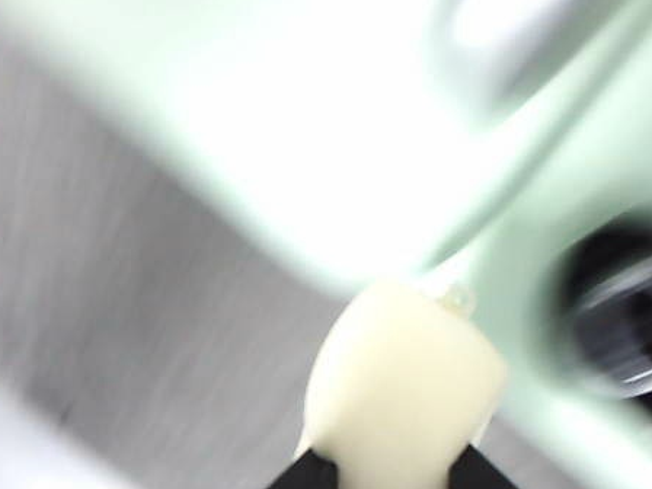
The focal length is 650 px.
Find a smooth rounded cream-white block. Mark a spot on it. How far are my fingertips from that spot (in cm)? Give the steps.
Where the fingertips would meet: at (392, 450), depth ≈ 12.3 cm
Smooth rounded cream-white block: at (406, 383), depth ≈ 11.0 cm
Ahead = object depth − fingertip depth = 11.0 − 12.3 = -1.3 cm
Right of the fingertips ≈ 0.2 cm
Down from the fingertips ≈ -1.4 cm
Straight-line distance = √(ahead² + right² + down²) = √((-1.3)² + 0.2² + (-1.4)²) = 1.9 cm
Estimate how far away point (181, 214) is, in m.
0.262
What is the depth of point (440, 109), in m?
0.158
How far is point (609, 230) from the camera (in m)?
0.185
